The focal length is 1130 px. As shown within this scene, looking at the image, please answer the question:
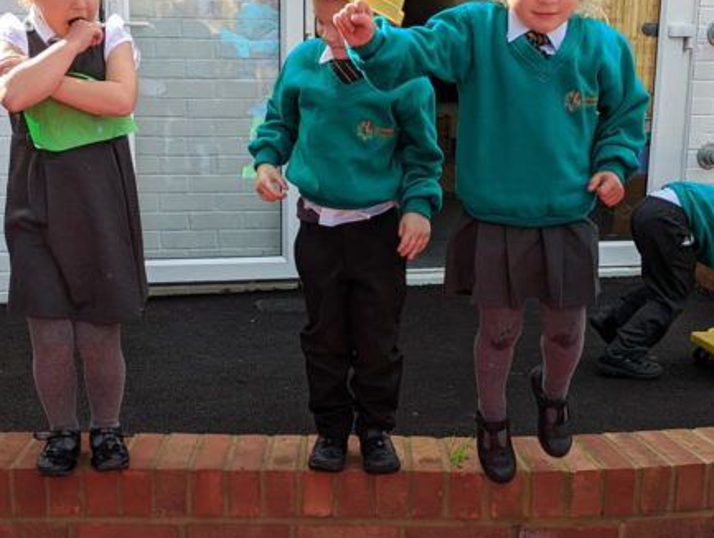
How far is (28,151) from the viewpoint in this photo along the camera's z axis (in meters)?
2.58

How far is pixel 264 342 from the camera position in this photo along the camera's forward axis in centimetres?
437

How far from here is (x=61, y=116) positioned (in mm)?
2538

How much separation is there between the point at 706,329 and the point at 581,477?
189cm

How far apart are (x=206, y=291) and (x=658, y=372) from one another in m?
2.27

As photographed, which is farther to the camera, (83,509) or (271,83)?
(271,83)

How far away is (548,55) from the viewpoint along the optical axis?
2467 mm

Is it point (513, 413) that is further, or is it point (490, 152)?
point (513, 413)

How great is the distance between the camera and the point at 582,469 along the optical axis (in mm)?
2801

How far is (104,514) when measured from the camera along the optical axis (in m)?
2.76

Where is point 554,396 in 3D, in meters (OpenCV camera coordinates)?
(0.49, 0.32, 2.76)

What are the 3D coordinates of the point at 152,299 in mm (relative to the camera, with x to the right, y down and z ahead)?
(-930, 143, 5206)

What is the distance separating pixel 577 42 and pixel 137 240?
43.1 inches

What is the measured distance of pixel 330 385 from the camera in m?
2.75

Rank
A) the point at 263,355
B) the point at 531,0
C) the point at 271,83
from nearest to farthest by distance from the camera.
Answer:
the point at 531,0
the point at 263,355
the point at 271,83

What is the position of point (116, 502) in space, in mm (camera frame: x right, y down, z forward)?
(-585, 569, 2749)

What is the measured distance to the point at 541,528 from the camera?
2.81 metres

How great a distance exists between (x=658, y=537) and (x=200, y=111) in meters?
3.18

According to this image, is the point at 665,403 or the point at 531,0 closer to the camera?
the point at 531,0

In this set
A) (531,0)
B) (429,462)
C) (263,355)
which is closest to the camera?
(531,0)

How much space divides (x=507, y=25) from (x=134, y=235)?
970 mm

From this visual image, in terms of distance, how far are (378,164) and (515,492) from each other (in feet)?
2.90

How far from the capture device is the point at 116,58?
2566mm
